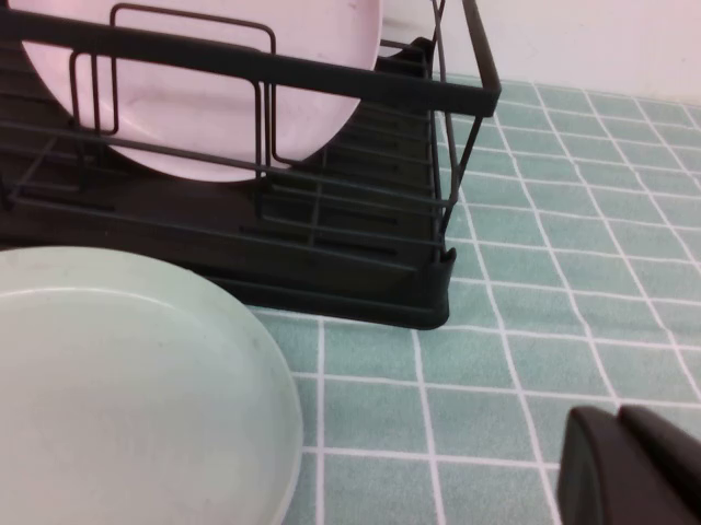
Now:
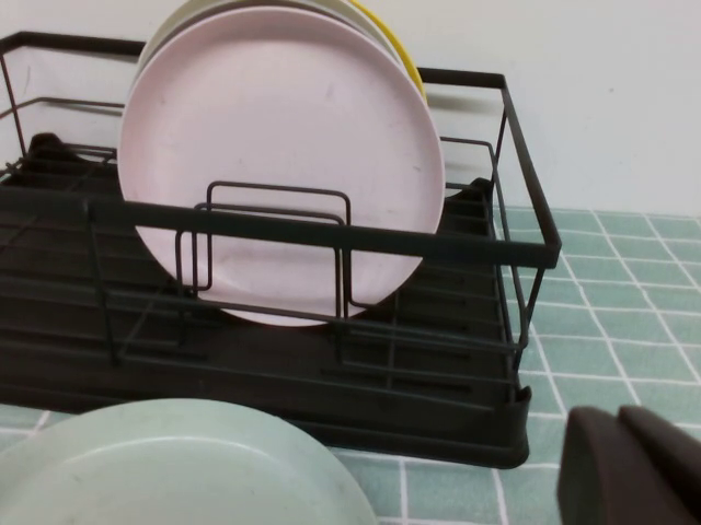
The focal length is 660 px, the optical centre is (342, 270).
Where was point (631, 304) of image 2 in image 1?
[562, 178]
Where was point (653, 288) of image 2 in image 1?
[585, 163]
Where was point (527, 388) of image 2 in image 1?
[452, 250]
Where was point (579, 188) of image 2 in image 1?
[522, 57]
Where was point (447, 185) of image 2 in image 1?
[385, 38]
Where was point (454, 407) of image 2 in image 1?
[377, 269]
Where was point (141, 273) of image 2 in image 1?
[39, 114]
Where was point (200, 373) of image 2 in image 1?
[105, 223]
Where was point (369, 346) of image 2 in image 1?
[293, 205]
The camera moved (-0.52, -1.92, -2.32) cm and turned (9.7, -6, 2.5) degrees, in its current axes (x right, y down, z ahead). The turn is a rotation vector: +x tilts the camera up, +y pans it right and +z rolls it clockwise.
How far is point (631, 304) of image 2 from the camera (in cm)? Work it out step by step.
Same point in image 1: (562, 178)
Lens distortion: small
Corrected for the turn = (562, 178) rotated by (-9.7, 6, -2.5) degrees = (637, 278)
Disparity in y = 278 - 304 = -26 px
Pixels from centre = 278 - 270 = 8 px
Depth = (focal length * move down - pixels from centre * move ahead) / disparity = (660 * (-1.92) - 8 * (-2.32)) / (-26) = (-1267.2 - (-18.56)) / (-26) = -1248.64 / (-26) = 48.0 cm
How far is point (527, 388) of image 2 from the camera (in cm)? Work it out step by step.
Same point in image 1: (452, 250)
Lens distortion: small
Corrected for the turn = (452, 250) rotated by (-9.7, 6, -2.5) degrees = (527, 357)
Disparity in y = 357 - 388 = -31 px
Pixels from centre = 357 - 270 = 87 px
Depth = (focal length * move down - pixels from centre * move ahead) / disparity = (660 * (-1.92) - 87 * (-2.32)) / (-31) = (-1267.2 - (-201.84)) / (-31) = -1065.36 / (-31) = 34.4 cm
